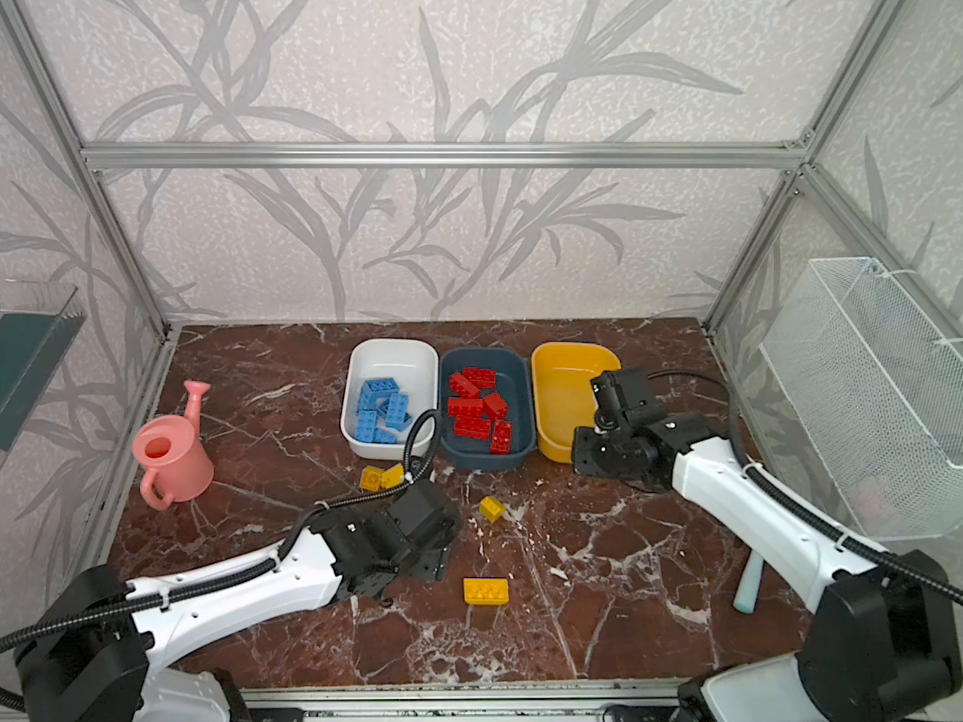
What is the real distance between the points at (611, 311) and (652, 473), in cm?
70.1
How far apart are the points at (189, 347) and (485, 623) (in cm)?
78.7
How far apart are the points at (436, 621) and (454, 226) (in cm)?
68.9
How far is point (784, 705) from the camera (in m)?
0.538
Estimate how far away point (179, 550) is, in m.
0.924
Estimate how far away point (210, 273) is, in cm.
116.8
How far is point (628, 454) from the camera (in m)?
0.642
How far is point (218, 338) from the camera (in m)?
1.217
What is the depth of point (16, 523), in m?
0.838
